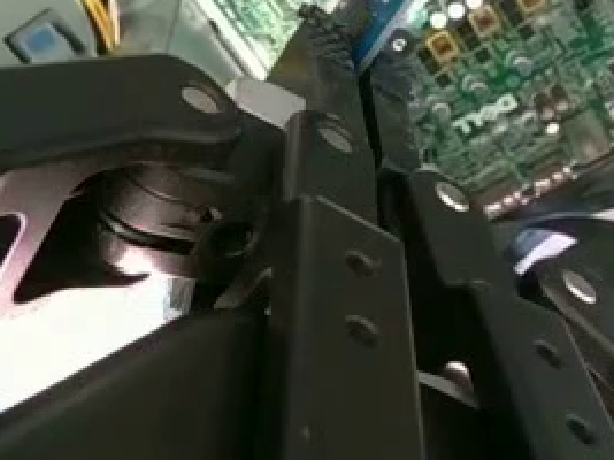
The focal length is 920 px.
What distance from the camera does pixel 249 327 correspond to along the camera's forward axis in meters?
0.087

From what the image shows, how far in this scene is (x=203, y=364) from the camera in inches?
3.19

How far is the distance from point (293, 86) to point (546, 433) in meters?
0.076

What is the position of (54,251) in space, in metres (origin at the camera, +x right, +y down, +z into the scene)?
(-0.030, 0.003, 0.107)

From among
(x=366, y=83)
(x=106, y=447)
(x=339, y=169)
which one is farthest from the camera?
(x=366, y=83)

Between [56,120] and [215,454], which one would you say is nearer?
[215,454]

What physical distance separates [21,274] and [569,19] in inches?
11.34

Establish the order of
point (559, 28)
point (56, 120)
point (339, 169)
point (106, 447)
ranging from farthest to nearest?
point (559, 28) → point (339, 169) → point (56, 120) → point (106, 447)

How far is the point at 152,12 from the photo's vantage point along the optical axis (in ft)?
1.129

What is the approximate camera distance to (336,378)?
0.077 metres

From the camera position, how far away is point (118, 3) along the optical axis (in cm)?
34.5

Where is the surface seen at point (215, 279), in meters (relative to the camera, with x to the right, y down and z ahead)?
(-0.012, 0.006, 0.115)

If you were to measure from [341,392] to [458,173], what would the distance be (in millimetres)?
316

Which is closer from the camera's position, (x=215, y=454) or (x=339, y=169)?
(x=215, y=454)

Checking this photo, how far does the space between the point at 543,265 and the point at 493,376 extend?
35 mm

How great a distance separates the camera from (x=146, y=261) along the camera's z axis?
11.1 cm

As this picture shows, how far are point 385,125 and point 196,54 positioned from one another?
8.79 inches

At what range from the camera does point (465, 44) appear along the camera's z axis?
0.348 meters

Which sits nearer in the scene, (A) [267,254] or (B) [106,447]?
(B) [106,447]

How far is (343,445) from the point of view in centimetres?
7.1

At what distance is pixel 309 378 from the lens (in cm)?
7.5

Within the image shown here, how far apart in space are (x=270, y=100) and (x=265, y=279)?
4.5 cm

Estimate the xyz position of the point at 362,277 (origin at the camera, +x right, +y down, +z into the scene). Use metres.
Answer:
(0.005, 0.005, 0.092)
